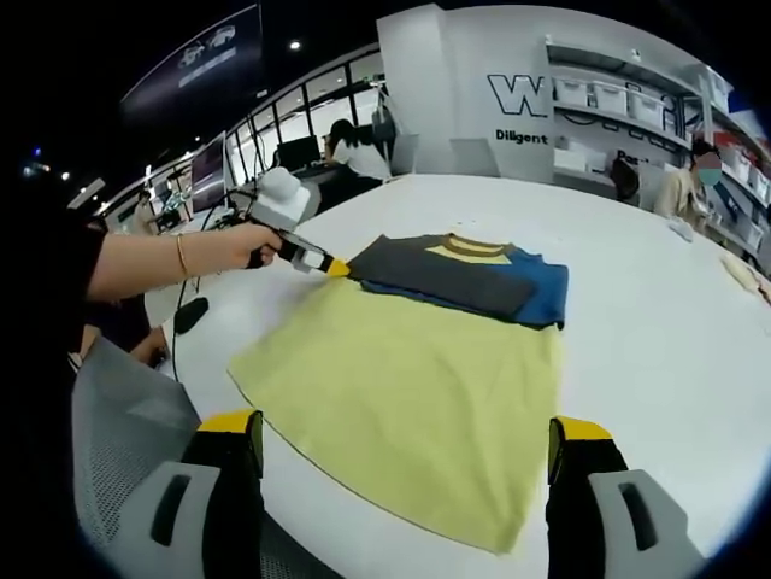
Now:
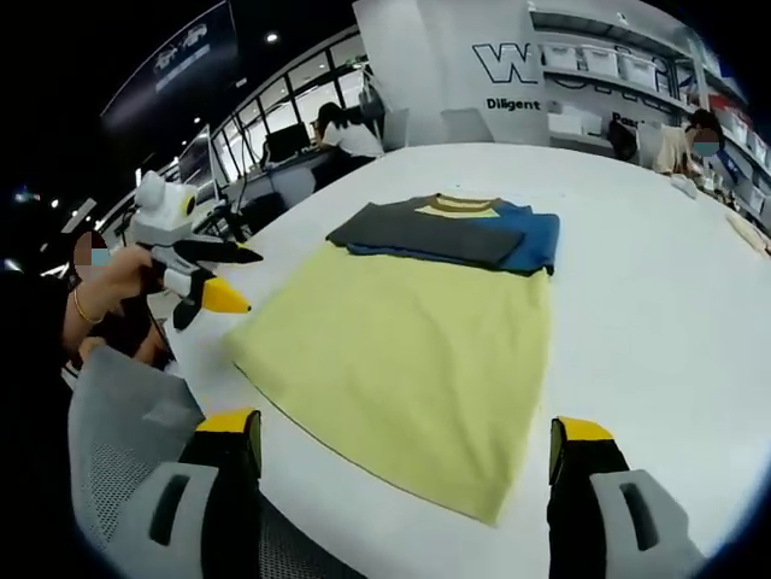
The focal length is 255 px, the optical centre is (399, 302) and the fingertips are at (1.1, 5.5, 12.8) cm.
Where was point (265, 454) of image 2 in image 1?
[267, 458]
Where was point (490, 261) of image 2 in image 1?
[504, 312]
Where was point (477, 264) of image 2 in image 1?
[492, 315]
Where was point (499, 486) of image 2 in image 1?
[513, 525]
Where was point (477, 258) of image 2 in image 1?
[492, 308]
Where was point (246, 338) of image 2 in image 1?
[254, 365]
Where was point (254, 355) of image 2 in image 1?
[262, 384]
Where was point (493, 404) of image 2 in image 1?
[508, 455]
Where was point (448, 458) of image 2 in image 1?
[464, 500]
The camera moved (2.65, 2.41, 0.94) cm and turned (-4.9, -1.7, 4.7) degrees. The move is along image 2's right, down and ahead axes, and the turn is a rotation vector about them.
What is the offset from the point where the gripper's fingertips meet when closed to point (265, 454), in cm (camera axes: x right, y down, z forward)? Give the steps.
In image 1: (267, 458)
Lens distortion: too large to triangulate
Depth by eye ≈ 16.9 cm
Right of the camera ≈ -11.6 cm
Down from the camera ≈ 13.2 cm
From the fingertips = (right, down, depth) - fingertips = (-11.6, 13.2, 16.9) - (1.1, 5.5, 12.8) = (-12.7, 7.7, 4.1) cm
If I closed now, would that point be between the fingertips? no
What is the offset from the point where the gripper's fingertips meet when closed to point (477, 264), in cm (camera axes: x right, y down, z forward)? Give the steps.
In image 1: (492, 315)
Lens distortion: too large to triangulate
Depth by eye ≈ 28.6 cm
Right of the camera ≈ 9.1 cm
Down from the camera ≈ -4.4 cm
From the fingertips = (right, down, depth) - fingertips = (9.1, -4.4, 28.6) - (1.1, 5.5, 12.8) = (8.0, -9.9, 15.8) cm
If I closed now, would that point be between the fingertips? no
